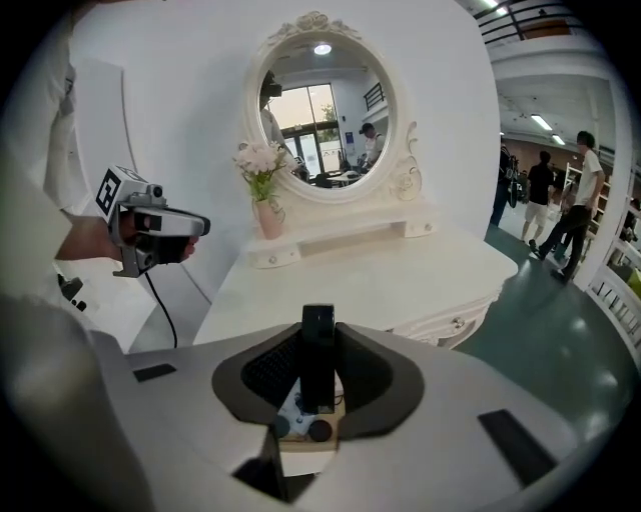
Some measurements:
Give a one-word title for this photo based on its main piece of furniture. Vanity
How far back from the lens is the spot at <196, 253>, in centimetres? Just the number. 60.4
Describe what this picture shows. A wide-angle view from a gripper facing a white vanity table with an ornate oval mirror and a vase of flowers, with a hand holding a device on the left and people standing in the room on the right.
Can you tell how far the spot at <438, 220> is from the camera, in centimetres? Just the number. 47.1
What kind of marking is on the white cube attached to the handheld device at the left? It has a black-and-white square marker pattern, like a fiducial tag.
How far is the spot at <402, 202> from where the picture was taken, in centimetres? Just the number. 53.9
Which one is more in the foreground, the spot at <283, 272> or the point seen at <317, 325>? point seen at <317, 325>
